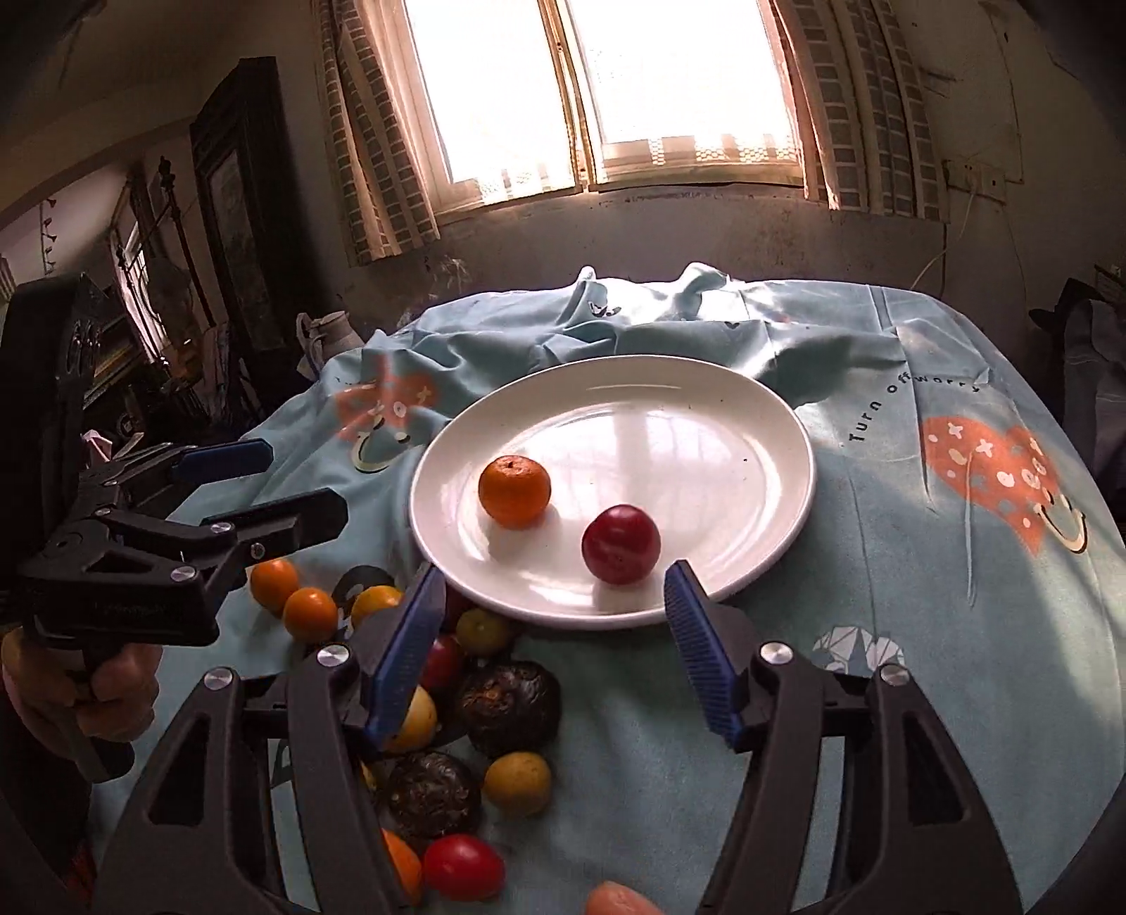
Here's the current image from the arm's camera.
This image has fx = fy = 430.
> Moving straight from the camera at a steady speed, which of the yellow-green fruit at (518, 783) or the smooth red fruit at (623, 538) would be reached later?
the smooth red fruit
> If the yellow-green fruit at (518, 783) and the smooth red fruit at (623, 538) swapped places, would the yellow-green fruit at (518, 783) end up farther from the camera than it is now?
yes
